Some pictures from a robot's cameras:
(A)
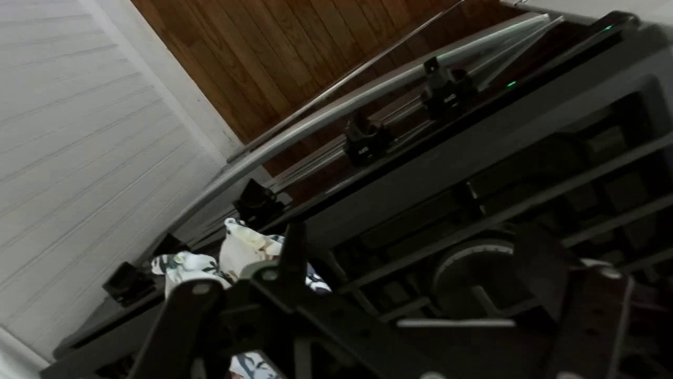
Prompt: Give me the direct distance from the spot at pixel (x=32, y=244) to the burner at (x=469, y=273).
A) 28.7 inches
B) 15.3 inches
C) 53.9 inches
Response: A

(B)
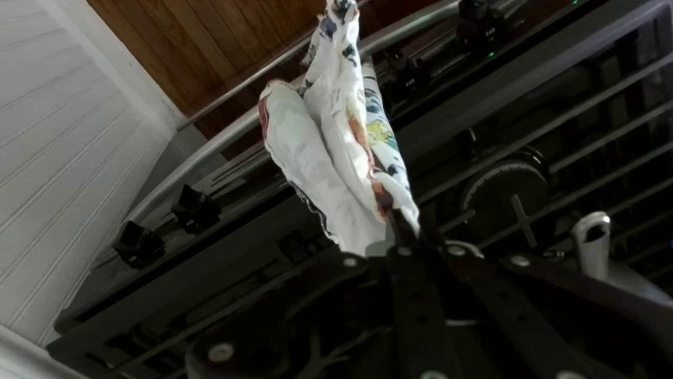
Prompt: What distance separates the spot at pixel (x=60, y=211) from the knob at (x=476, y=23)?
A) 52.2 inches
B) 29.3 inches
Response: B

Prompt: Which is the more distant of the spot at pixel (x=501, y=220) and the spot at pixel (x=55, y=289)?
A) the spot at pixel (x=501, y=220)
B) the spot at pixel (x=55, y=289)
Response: B

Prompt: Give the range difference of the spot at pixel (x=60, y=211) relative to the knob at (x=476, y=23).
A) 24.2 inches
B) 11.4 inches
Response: B

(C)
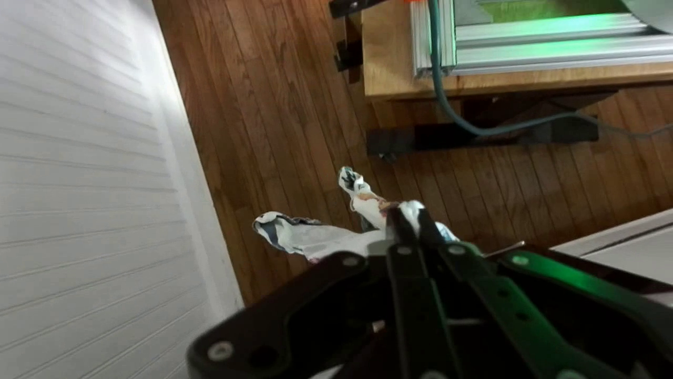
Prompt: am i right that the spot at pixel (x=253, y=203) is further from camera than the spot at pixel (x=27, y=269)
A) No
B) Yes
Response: B

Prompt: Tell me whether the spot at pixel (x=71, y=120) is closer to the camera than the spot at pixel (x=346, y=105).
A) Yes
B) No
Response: A

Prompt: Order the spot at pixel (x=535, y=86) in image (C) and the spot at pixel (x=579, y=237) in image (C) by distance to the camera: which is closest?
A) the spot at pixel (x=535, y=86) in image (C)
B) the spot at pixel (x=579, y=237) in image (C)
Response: A

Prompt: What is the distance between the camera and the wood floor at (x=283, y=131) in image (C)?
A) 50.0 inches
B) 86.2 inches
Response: A

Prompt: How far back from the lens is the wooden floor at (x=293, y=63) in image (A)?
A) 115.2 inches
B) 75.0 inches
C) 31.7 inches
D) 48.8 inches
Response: D

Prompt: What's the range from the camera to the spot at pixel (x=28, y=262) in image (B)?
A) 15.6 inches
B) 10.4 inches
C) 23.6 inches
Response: C

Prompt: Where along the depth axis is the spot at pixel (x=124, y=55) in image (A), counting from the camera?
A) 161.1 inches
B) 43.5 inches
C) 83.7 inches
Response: B

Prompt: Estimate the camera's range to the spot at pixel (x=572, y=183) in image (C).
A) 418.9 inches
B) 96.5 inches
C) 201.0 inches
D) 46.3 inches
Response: D

